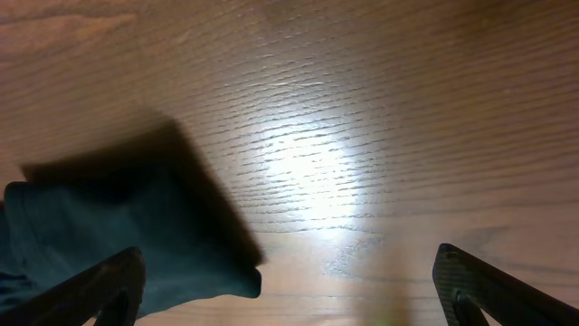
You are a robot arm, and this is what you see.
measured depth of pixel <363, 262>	22.8 centimetres
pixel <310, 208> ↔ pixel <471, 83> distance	12.3 centimetres
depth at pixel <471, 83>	15.0 centimetres
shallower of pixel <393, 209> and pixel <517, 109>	pixel <517, 109>
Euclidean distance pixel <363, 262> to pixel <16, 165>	28.8 centimetres
